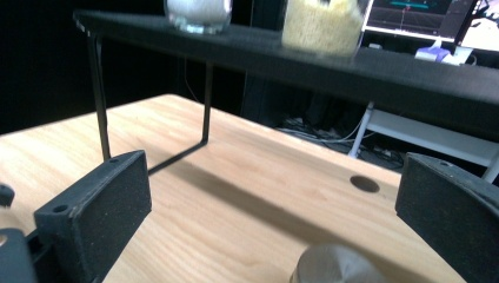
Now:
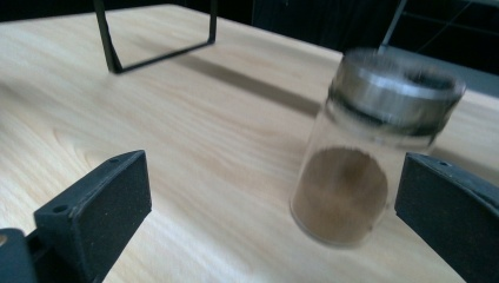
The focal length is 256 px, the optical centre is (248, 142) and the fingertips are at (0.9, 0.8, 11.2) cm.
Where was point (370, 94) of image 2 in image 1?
out of view
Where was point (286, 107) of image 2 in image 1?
[269, 226]
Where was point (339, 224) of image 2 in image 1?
out of view
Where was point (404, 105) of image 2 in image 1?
out of view
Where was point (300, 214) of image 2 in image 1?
out of view
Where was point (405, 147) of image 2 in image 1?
out of view
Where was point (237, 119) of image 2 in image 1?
[222, 245]
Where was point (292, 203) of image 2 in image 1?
out of view
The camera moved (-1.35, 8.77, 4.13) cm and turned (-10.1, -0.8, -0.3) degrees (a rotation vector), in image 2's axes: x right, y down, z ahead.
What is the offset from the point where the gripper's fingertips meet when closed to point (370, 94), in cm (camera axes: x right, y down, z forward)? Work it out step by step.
In image 1: out of view, so can't triangulate
Depth ≈ 10.6 cm
Right of the camera = (x − centre x) × depth / focal length = (370 − 248) × 10.6 / 256 = 5.1 cm
Down from the camera = (y − centre y) × depth / focal length = (94 − 142) × 10.6 / 256 = -2.0 cm
From the fingertips = (right, down, depth) − fingertips = (5.1, -2.0, 10.6) − (0.9, 0.8, 11.2) = (4.2, -2.8, -0.6) cm
Would the fingertips close on that exact spot? no
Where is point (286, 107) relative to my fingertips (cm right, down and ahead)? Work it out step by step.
In image 1: (269, 226)
Lens distortion: small
Without the rotation = (269, 226) rotated by (10.1, 0.8, 0.3) degrees = (271, 178)
Parallax in y = 178 − 107 = 71 px
Pixels from centre = 178 − 142 = 36 px
Depth = (focal length × move down − pixels from centre × move ahead) / parallax = (256 × 8.77 − 36 × 4.13) / 71 = (2245.12 − 148.68) / 71 = 2096.44 / 71 = 29.5 cm
Right of the camera = (x − centre x) × depth / focal length = (286 − 248) × 29.5 / 256 = 4.4 cm
Down from the camera = (y − centre y) × depth / focal length = (107 − 142) × 29.5 / 256 = -4.0 cm
From the fingertips = (right, down, depth) − fingertips = (4.4, -4.0, 29.5) − (0.9, 0.8, 11.2) = (3.5, -4.8, 18.3) cm
Would the fingertips close on that exact spot? no
